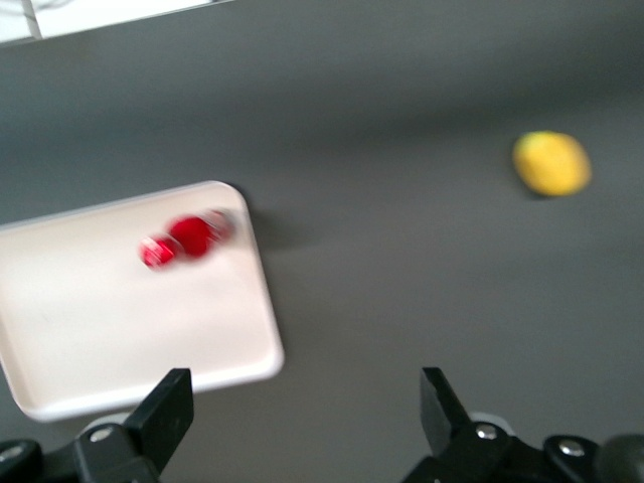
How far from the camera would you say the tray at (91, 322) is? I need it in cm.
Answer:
51.5 cm
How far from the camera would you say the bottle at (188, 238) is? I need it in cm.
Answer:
37.5 cm
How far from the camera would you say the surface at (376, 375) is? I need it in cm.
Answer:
52.7 cm
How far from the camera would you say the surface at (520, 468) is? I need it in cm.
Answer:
8.9 cm
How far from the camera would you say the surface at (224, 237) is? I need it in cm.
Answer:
49.9 cm
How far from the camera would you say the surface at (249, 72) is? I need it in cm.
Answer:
47.7 cm
